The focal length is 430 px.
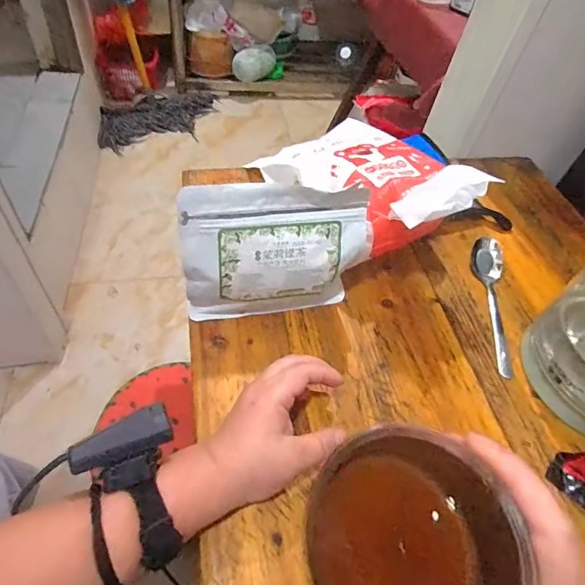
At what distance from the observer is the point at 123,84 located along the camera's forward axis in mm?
1492

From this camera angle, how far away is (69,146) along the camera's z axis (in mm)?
1237

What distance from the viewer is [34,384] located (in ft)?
3.080

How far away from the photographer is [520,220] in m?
0.630

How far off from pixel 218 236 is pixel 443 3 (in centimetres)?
79.9

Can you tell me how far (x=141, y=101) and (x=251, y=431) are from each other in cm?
153.4

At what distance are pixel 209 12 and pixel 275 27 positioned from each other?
28.6 cm

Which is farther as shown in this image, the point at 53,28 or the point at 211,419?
the point at 53,28

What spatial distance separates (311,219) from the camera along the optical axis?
40.0cm

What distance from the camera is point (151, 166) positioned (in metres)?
1.358

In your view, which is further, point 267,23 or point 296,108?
point 296,108

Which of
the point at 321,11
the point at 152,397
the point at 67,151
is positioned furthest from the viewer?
the point at 321,11

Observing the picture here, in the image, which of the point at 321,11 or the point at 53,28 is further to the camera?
the point at 321,11

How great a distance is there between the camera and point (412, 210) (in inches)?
16.08

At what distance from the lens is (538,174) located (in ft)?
2.307

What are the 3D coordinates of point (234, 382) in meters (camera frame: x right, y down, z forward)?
(-0.057, 0.085, 0.424)

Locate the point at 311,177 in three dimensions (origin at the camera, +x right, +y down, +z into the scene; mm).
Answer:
(22, -135, 489)

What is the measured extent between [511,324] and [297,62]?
5.490 feet

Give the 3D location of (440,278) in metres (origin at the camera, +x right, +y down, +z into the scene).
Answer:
(0.181, -0.019, 0.534)

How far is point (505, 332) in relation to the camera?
503mm

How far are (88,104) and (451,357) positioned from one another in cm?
133.4

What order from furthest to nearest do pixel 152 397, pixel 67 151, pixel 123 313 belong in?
pixel 67 151
pixel 123 313
pixel 152 397

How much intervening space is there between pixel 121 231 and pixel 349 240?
95.6 cm
